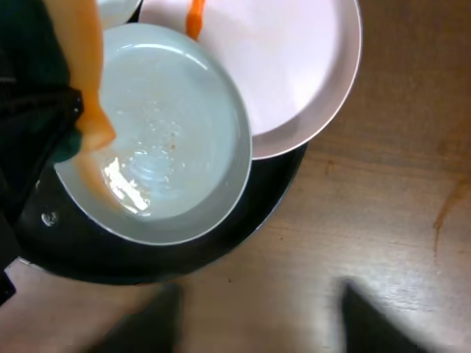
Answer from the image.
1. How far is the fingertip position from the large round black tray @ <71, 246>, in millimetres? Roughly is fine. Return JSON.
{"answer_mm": 295}
